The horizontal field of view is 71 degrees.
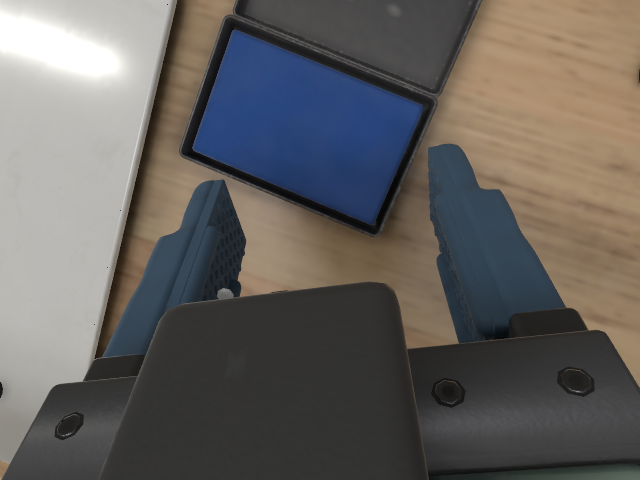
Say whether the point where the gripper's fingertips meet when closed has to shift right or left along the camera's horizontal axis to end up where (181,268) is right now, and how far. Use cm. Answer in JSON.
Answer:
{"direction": "left", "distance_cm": 4.0}

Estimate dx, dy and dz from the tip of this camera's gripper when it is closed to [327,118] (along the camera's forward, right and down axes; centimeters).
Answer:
(6.0, 0.0, -4.4)

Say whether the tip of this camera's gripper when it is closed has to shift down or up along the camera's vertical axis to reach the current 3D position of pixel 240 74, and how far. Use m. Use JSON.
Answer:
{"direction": "up", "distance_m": 0.066}

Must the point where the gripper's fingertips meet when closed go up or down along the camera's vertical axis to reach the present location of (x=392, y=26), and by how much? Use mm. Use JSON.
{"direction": "up", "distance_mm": 89}

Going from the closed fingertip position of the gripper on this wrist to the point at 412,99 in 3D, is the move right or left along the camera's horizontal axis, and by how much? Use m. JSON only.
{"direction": "right", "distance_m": 0.042}

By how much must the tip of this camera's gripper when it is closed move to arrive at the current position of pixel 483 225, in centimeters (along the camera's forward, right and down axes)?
(-4.9, 3.6, 1.1)

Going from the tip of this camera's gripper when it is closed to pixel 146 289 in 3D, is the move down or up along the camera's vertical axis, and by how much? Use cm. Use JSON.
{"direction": "down", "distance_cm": 2.7}

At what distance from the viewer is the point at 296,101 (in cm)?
21.8

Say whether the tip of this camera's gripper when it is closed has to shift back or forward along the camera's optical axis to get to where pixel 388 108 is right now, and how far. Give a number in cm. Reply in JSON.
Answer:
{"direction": "forward", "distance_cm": 5.6}

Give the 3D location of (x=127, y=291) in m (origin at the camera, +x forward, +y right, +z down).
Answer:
(0.258, -0.110, 0.030)

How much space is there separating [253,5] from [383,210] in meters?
0.121

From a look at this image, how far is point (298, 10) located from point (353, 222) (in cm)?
10.8

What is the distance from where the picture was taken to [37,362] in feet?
0.823

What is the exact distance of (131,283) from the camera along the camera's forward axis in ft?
0.843

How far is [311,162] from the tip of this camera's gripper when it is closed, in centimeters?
6.9

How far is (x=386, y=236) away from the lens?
23.7cm

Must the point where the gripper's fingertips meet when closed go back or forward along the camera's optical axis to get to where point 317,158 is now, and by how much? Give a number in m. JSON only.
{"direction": "forward", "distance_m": 0.064}

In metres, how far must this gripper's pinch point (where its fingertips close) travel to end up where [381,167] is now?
0.069

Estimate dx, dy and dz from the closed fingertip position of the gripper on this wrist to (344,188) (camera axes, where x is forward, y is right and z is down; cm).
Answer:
(6.4, 0.9, -1.0)

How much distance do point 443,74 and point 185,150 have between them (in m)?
0.134
